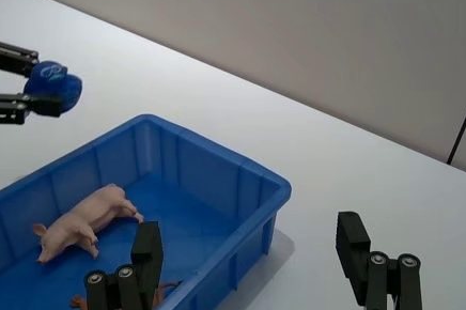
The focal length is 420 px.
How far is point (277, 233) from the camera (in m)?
0.400
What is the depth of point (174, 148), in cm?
41.6
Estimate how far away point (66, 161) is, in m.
0.363
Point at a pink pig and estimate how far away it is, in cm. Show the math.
Pixel: (75, 227)
Edge pixels: (73, 208), (97, 253)
Apparent span = sqrt((97 - 73)^2 + (253 - 208)^2) = 51 px
Physical span: about 4.5 cm
Depth = focal length * physical span / apparent span = 420 * 4.5 / 51 = 37.1 cm
